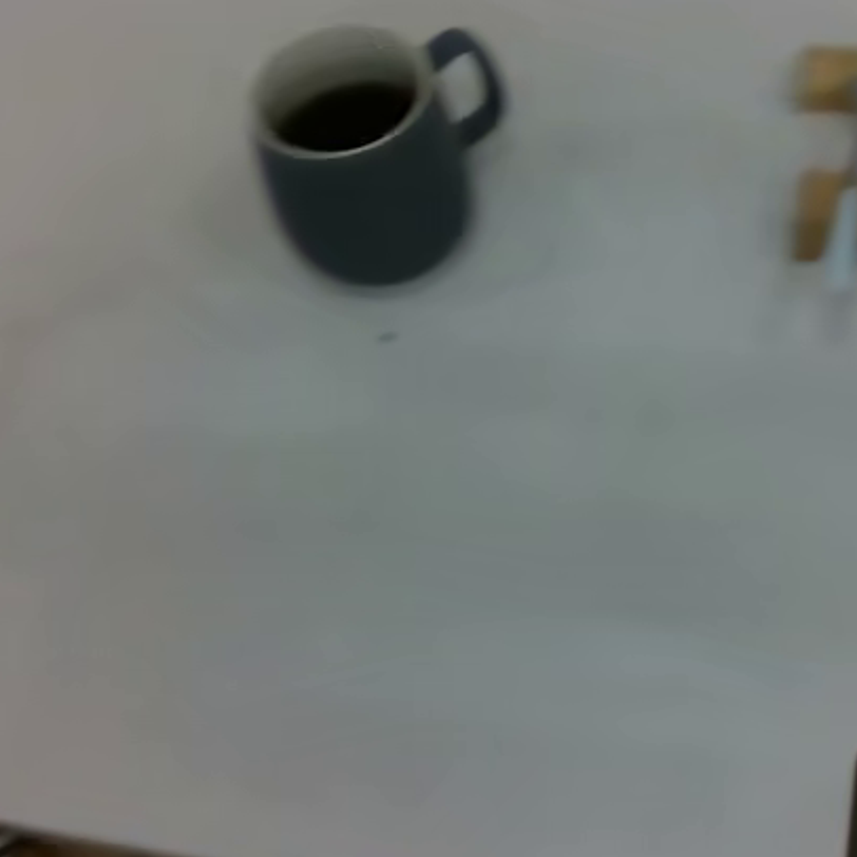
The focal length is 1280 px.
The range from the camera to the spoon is 57.2 cm.
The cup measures 9.3 cm across.
